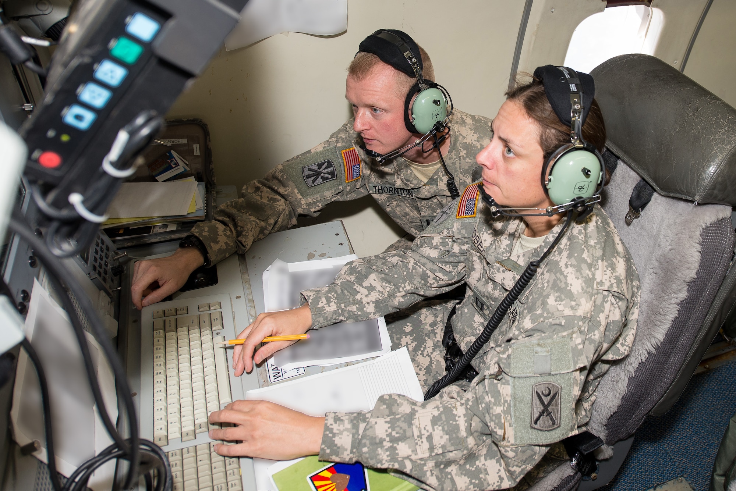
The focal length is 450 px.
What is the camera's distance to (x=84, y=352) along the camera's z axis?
54cm

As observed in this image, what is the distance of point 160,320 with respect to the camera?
1.03m

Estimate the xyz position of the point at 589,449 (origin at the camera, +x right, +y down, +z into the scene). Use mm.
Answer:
(465, 429, 950)

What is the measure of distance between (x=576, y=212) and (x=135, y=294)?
1008 mm

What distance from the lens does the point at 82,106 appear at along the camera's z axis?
43 centimetres

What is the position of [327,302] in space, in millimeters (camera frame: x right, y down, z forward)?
(-98, 140, 1102)

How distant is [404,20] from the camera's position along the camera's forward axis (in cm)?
164

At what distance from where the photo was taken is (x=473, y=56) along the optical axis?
1.85m

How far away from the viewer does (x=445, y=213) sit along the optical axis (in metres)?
1.29

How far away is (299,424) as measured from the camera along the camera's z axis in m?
0.86

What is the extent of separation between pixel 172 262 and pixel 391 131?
73cm

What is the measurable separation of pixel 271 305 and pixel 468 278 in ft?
1.75

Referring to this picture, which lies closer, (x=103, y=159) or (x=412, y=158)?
(x=103, y=159)

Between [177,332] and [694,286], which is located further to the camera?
[177,332]

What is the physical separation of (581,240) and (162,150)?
1260 millimetres

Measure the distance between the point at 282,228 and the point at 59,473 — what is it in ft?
2.95

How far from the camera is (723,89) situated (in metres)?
2.45

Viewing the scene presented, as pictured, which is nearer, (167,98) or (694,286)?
(167,98)

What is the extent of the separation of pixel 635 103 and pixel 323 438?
0.96m

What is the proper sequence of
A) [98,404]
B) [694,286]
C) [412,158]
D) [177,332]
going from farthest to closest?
1. [412,158]
2. [177,332]
3. [694,286]
4. [98,404]

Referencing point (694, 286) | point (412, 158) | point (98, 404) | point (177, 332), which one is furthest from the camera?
point (412, 158)

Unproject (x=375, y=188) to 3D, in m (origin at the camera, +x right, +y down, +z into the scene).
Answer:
(0.03, -0.21, 1.63)

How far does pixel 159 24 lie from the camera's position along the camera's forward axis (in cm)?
43
